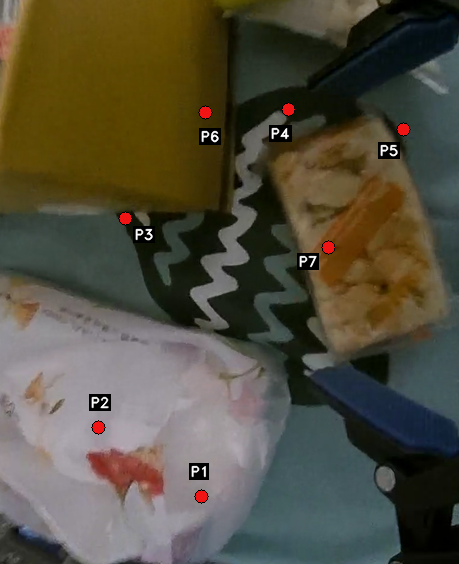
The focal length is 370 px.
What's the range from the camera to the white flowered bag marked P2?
125 mm
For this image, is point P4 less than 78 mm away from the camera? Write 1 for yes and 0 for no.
0
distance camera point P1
126 mm
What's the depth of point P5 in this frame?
132 mm
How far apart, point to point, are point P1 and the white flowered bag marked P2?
47 mm
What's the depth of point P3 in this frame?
173 mm
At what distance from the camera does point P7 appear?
120 mm
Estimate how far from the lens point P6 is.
117 mm
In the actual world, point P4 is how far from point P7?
67 mm
